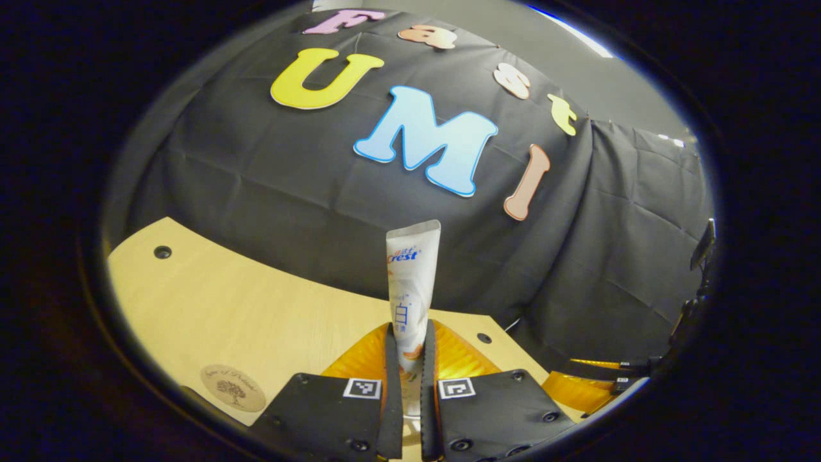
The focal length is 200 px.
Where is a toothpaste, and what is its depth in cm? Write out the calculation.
Pixel: (410, 282)
Opposite edges: (389, 292), (431, 298)
Span in the image = sqrt((431 - 389)**2 + (298 - 292)**2) = 42 px
Real span ~ 2.4 cm
Depth = focal length * real span / span in the image = 200 * 2.4 / 42 = 11.4 cm
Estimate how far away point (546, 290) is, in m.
0.826
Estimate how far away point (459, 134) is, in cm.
60.1
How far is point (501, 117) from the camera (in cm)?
60.5
